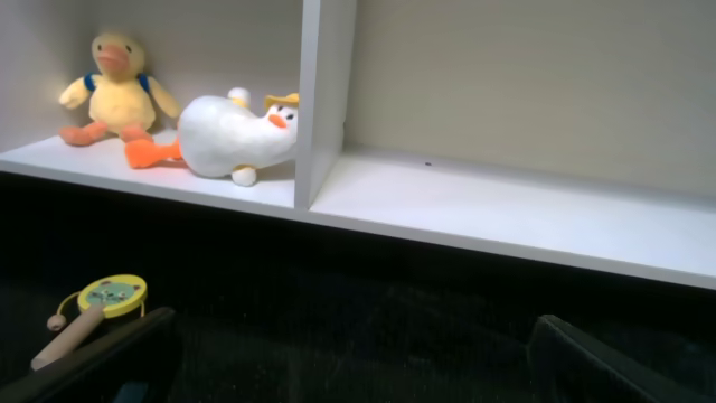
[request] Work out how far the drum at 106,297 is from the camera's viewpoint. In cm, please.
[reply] approximately 30.3 centimeters
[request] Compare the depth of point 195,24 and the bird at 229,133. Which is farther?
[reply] point 195,24
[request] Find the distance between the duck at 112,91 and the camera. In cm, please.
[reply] approximately 39.8 centimeters
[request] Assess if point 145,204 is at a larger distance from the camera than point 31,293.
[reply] yes
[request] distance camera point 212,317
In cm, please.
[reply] approximately 31.8 centimeters
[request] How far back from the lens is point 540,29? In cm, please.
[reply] approximately 38.2 centimeters
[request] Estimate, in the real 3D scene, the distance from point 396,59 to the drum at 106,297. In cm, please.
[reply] approximately 36.8 centimeters
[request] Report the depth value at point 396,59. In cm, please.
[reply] approximately 41.6 centimeters
